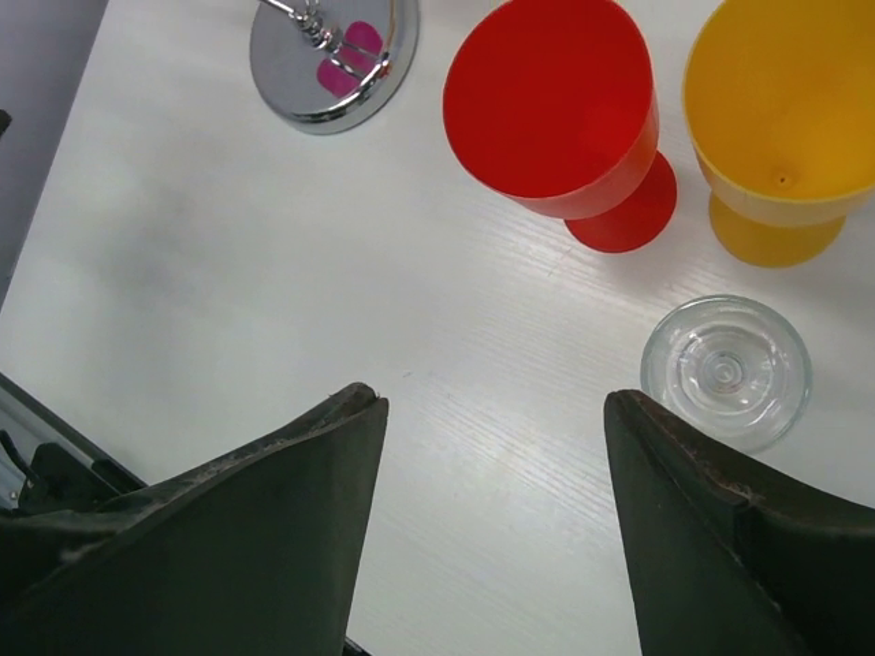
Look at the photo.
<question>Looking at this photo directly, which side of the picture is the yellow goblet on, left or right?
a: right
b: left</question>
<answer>a</answer>
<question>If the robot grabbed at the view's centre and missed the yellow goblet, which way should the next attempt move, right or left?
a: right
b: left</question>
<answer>a</answer>
